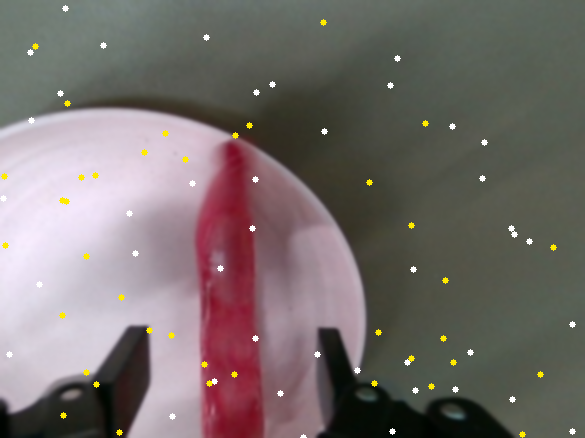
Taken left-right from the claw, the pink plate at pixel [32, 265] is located 9 cm left.
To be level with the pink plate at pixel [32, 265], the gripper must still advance 3 cm.
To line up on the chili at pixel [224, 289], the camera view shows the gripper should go up.
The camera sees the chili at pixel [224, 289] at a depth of 18 cm.
